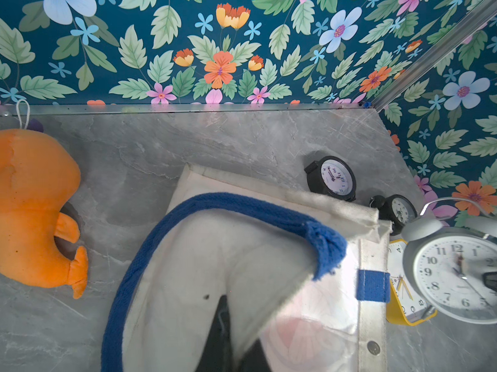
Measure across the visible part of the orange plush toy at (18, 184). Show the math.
True size ~ 18.4 cm
Edge pixels: (18, 129), (18, 281)
Size in the image = 281 - 129 = 152 px
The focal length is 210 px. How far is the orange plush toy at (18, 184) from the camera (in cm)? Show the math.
Distance from the camera = focal length * true size / size in the image = 210 * 18.4 / 152 = 25.4 cm
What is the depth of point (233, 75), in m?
0.470
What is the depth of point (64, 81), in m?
0.377
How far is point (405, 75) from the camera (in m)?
0.631
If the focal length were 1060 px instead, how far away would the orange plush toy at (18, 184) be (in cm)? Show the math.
Distance from the camera = focal length * true size / size in the image = 1060 * 18.4 / 152 = 128.3 cm
